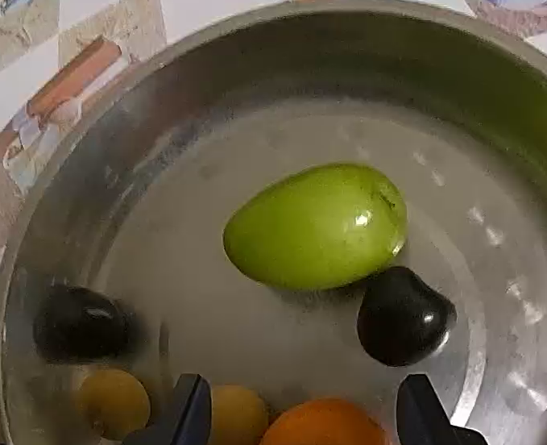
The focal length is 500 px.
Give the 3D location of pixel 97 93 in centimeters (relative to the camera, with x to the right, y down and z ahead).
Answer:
(-8.8, -6.6, 23.2)

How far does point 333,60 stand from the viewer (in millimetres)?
177

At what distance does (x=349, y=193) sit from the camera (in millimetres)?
137

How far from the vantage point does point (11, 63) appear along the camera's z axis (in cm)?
26.7

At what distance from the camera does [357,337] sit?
157 mm

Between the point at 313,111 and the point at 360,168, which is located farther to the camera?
the point at 313,111

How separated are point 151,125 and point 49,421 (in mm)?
121

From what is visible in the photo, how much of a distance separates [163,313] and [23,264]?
0.06 metres

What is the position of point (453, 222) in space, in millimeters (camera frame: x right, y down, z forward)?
(61, 0, 159)

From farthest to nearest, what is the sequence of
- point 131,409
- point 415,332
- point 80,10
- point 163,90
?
point 80,10, point 163,90, point 131,409, point 415,332

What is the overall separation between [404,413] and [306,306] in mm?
63

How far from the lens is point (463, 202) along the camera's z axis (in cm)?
15.9

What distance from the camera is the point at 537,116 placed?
0.462ft

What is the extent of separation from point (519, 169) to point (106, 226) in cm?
15.7

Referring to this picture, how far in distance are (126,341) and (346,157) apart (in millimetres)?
107

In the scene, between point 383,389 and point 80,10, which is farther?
point 80,10

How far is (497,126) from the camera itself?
0.15m

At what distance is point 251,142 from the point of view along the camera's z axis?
19.1 cm

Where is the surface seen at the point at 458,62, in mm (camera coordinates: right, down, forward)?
(62, -55, 154)

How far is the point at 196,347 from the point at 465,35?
14.3 cm

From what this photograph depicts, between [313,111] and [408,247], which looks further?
[313,111]

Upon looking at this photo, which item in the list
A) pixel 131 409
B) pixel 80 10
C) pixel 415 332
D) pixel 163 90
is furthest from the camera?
pixel 80 10

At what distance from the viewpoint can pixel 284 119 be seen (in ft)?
0.62
